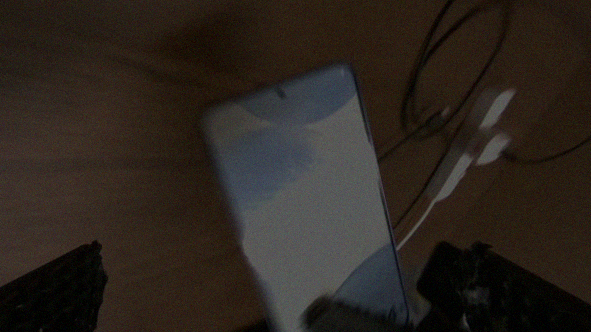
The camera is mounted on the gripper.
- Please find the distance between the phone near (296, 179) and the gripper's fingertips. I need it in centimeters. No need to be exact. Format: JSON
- {"result_cm": 6}
